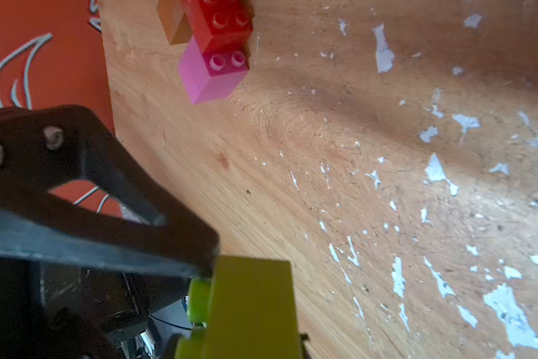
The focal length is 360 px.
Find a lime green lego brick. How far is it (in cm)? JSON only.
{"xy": [251, 350], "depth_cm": 7.3}
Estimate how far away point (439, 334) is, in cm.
17.0
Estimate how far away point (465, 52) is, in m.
0.134
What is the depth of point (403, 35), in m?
0.153
